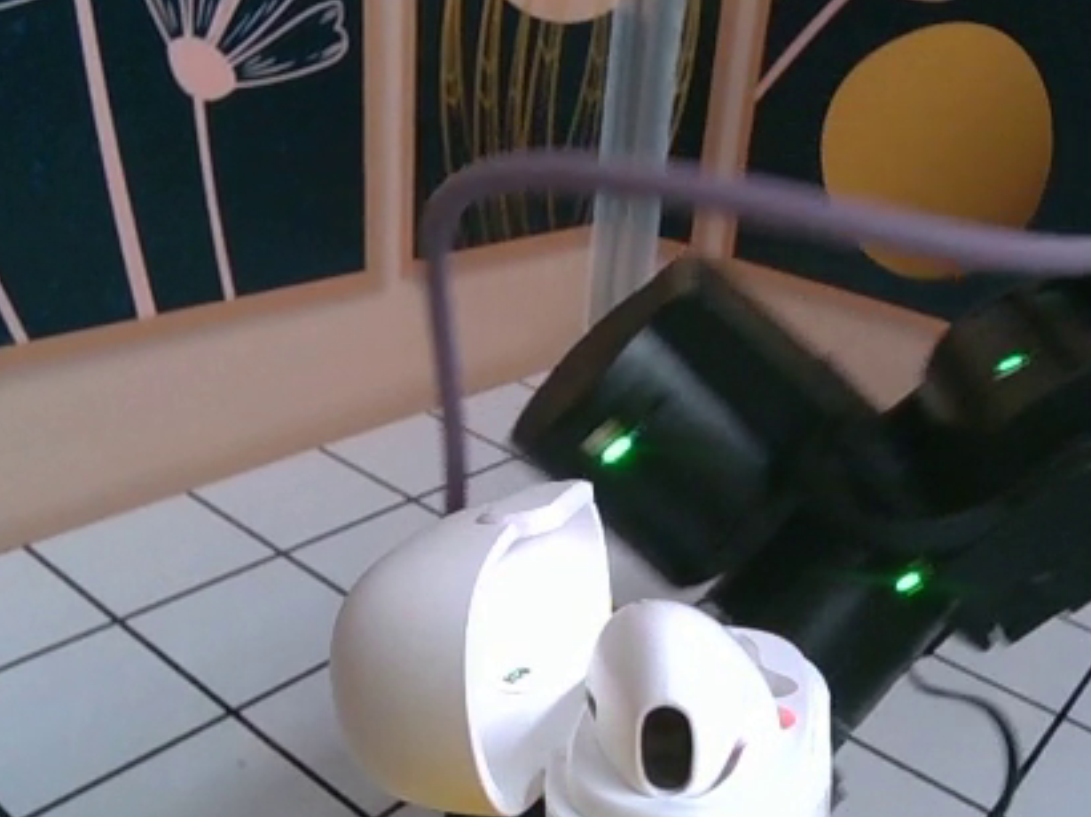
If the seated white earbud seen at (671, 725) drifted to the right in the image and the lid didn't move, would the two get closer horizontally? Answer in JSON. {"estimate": "no"}
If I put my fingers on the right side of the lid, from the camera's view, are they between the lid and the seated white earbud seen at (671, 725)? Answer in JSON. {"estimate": "yes"}
